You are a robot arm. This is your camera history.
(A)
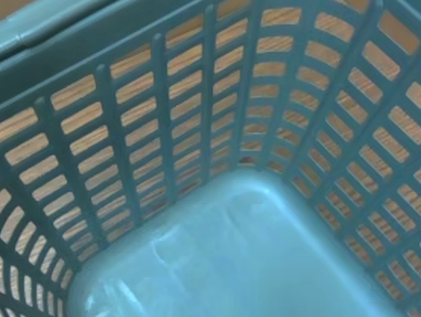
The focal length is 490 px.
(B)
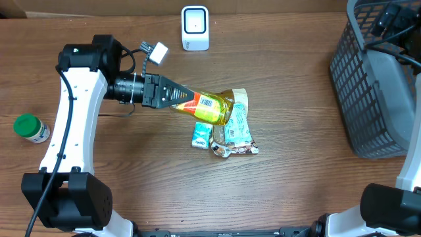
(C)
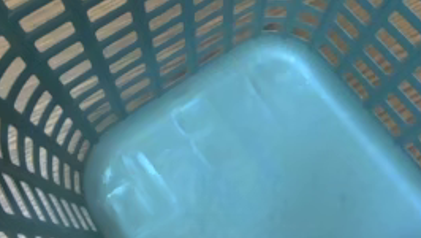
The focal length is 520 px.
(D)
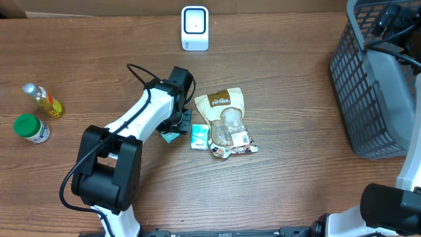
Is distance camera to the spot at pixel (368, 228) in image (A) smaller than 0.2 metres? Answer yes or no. No.
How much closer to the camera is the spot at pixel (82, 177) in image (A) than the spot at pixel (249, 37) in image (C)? 0.158 metres.
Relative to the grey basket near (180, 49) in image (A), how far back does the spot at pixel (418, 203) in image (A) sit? ~0.137 metres.
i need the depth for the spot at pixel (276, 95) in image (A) ~0.365 metres.
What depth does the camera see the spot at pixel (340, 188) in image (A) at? ~0.395 metres.
